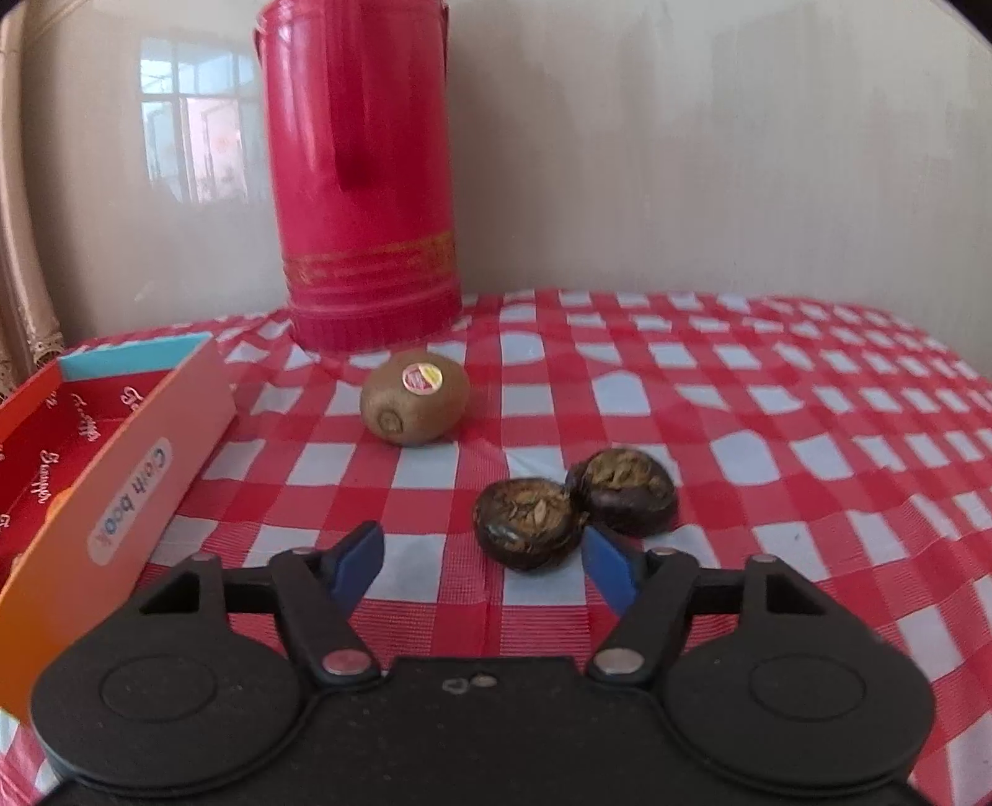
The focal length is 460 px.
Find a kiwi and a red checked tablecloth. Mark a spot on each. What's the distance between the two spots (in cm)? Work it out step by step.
Kiwi: pixel (416, 397), depth ≈ 21.5 cm
Red checked tablecloth: pixel (806, 434), depth ≈ 22.3 cm
Offset across the image ≈ 22.2 cm
Depth offset = 22.3 − 21.5 = 0.8 cm
Distance = √(offset across the image² + depth offset²) = √(22.2² + 0.8²) = 22.2 cm
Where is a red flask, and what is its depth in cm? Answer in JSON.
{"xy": [366, 186], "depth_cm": 27.3}
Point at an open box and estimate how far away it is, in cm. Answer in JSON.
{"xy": [118, 472], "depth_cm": 14.8}
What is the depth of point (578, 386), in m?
0.278
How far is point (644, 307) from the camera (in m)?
0.394
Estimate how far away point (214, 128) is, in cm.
35.9
